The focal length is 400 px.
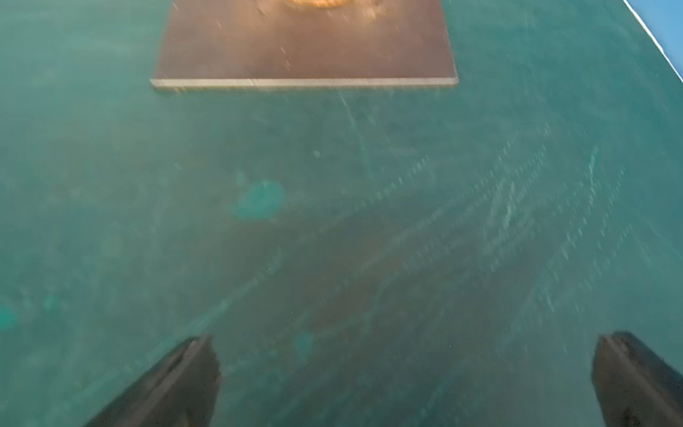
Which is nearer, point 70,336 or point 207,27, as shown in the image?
point 70,336

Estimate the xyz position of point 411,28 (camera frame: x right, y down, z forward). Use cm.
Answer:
(4.1, -10.0, 21.9)

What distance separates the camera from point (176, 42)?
208 mm

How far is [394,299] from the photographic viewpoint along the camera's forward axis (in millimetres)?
164

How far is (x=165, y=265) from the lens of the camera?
166 millimetres

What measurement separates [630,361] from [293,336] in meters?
0.108

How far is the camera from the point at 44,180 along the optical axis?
0.176 metres

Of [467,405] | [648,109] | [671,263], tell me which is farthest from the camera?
[648,109]

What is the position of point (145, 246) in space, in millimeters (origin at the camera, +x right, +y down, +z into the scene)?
(-72, 10, 168)

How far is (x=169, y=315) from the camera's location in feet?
0.523

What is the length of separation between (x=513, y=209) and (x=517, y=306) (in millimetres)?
41

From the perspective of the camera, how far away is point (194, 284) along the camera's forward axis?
16.4cm

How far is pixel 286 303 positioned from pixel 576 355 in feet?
0.373

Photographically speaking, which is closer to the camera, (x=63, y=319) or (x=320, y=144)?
(x=63, y=319)

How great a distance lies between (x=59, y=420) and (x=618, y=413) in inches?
6.17

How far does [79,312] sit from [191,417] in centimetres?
8.3

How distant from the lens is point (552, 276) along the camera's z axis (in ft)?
0.552

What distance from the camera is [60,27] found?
0.687ft

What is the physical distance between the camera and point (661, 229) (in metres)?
0.178

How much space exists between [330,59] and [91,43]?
11.6cm

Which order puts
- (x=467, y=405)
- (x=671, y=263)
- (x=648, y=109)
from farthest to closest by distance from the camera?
(x=648, y=109), (x=671, y=263), (x=467, y=405)

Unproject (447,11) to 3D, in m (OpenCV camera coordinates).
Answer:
(0.066, -0.117, 0.230)

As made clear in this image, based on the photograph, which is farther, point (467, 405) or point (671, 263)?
point (671, 263)
